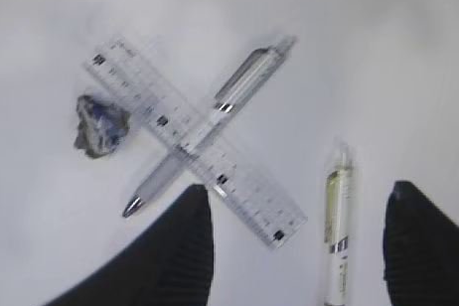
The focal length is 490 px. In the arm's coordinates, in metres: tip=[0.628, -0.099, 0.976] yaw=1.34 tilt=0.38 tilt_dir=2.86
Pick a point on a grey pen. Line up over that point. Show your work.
Grey pen: pixel (263, 61)
Spot straight below the gripper: (285, 120)
Gap right in the image ≈ -0.013 m
Gap up in the image ≈ 0.038 m
Image right, in the arm's axes = (cos(yaw), sin(yaw)) = (cos(1.34), sin(1.34)) = (0.229, 0.973)
Image up, in the arm's axes = (-sin(yaw), cos(yaw)) = (-0.973, 0.229)
Move = gap right * image right + gap up * image up = -0.013 * (0.229, 0.973) + 0.038 * (-0.973, 0.229) = (-0.040, -0.004) m
Target = tip + move = (0.628, -0.099) + (-0.040, -0.004) = (0.588, -0.103) m
Length of the move = sqrt((-0.040)^2 + (-0.004)^2) = 0.040 m
Lined up to begin with (within 0.02 m)? 0.040 >= 0.02, so no
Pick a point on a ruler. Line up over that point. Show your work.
Ruler: pixel (117, 66)
Spot straight below the gripper: (285, 120)
Gap right in the image ≈ -0.102 m
Gap up in the image ≈ 0.036 m
Image right, in the arm's axes = (cos(yaw), sin(yaw)) = (cos(1.34), sin(1.34)) = (0.229, 0.973)
Image up, in the arm's axes = (-sin(yaw), cos(yaw)) = (-0.973, 0.229)
Move = gap right * image right + gap up * image up = -0.102 * (0.229, 0.973) + 0.036 * (-0.973, 0.229) = (-0.058, -0.091) m
Target = tip + move = (0.628, -0.099) + (-0.058, -0.091) = (0.570, -0.190) m
Length of the move = sqrt((-0.058)^2 + (-0.091)^2) = 0.108 m
Lined up to begin with (within 0.02 m)? 0.108 >= 0.02, so no
